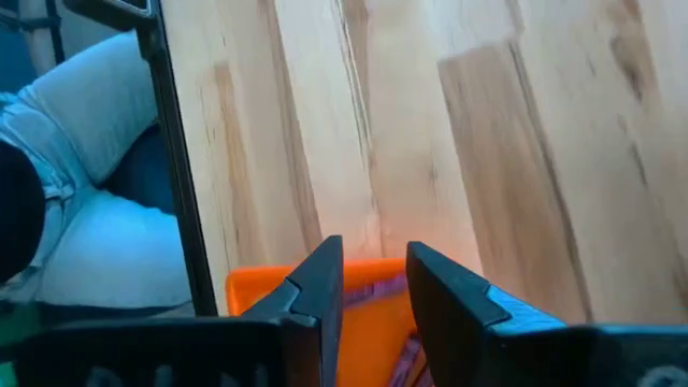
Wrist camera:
### Determine whether the orange basket at (x=378, y=324) is within 170 millimetres of the end-effector fingertips.
Yes

